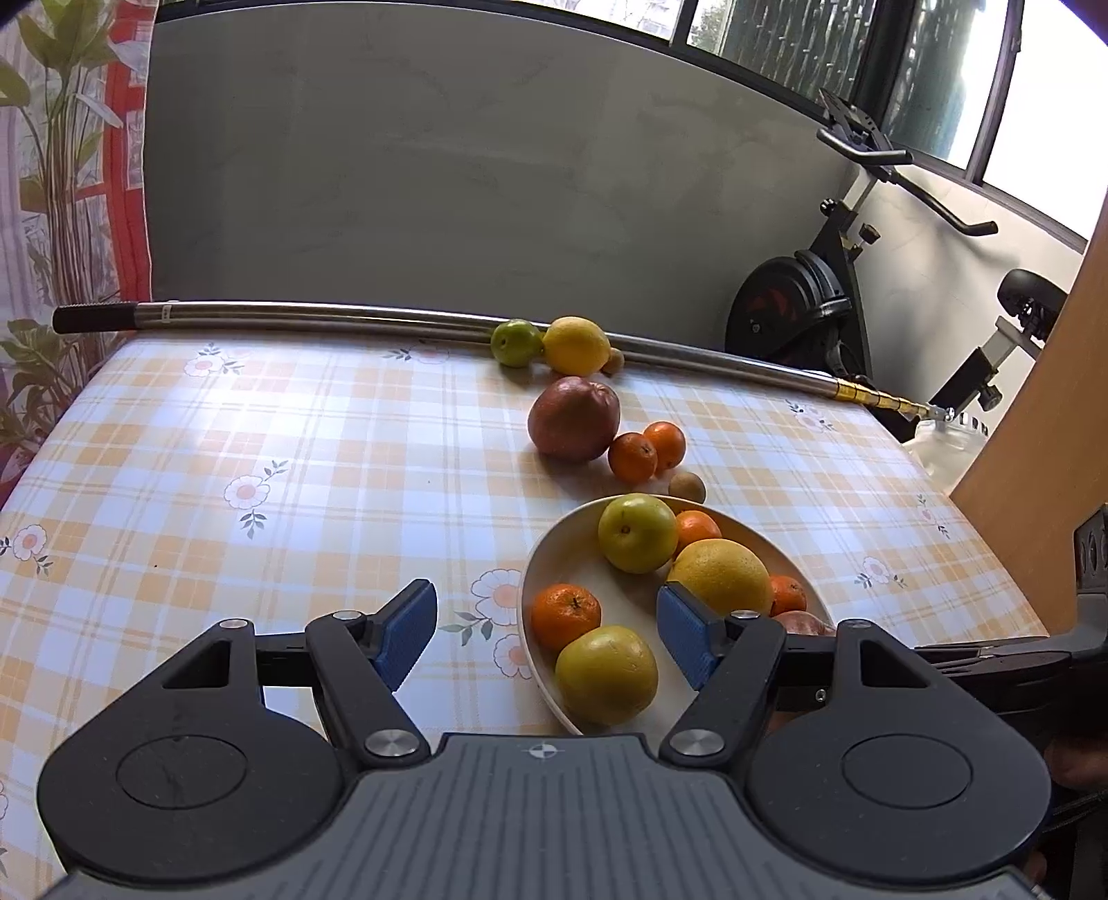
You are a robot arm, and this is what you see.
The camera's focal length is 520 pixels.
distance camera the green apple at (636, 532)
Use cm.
The depth is 29.1 cm.
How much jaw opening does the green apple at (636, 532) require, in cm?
Around 4.7 cm, I'd say.
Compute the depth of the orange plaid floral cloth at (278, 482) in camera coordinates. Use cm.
Roughly 30.8 cm.
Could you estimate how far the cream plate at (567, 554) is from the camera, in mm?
301 mm, roughly.
